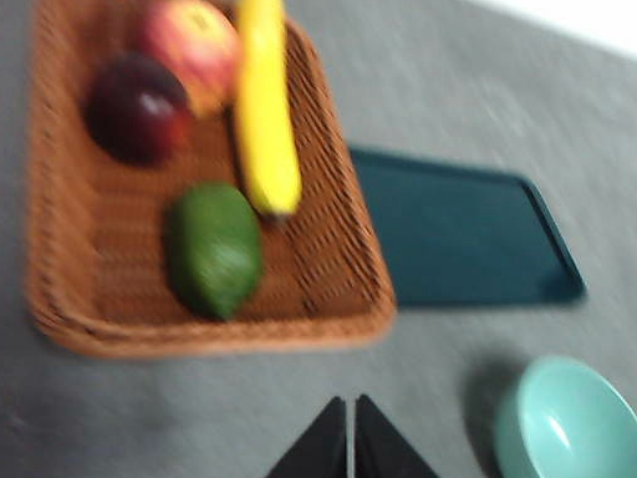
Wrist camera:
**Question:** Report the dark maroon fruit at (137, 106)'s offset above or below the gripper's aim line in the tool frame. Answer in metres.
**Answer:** up by 0.048 m

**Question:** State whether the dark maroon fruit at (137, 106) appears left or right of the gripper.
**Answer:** left

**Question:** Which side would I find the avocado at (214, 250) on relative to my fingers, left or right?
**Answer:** left

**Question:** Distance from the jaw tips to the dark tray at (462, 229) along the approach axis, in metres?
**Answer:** 0.400 m

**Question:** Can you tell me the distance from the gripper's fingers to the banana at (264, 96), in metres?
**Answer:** 0.326 m

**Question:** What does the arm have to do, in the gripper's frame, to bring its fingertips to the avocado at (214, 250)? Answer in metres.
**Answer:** left by 0.076 m, then down by 0.024 m, then forward by 0.191 m

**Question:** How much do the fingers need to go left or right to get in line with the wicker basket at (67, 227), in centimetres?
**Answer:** left by 14.4 cm

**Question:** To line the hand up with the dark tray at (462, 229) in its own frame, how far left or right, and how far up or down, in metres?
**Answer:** right by 0.101 m, then down by 0.071 m

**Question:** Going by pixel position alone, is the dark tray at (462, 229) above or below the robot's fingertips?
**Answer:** above

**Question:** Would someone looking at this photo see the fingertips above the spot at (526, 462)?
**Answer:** yes

